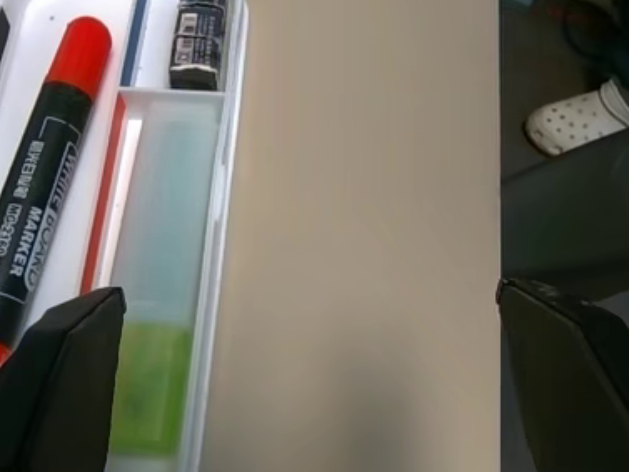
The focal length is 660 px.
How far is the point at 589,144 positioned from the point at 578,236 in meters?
0.060

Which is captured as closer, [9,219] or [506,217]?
[9,219]

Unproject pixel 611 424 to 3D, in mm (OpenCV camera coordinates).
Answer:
(38, 24, 86)

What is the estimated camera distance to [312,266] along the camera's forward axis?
8.33 inches

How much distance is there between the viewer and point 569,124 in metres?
1.072

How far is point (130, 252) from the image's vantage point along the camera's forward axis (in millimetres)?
199

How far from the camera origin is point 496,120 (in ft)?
0.792

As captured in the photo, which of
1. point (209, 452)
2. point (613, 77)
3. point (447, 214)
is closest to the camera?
point (209, 452)

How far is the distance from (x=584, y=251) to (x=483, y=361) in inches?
8.89

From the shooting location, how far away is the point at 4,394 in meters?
0.084

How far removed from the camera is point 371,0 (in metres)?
0.262

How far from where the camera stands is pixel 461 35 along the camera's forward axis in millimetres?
258

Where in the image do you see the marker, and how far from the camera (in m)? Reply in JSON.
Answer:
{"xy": [37, 199], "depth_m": 0.197}

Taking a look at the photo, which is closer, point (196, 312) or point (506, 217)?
point (196, 312)

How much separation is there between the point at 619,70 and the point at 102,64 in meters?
1.043

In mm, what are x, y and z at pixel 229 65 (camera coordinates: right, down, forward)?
(-30, -58, 229)

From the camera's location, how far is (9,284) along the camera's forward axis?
184 millimetres

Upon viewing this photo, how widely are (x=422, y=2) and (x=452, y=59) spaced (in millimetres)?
29
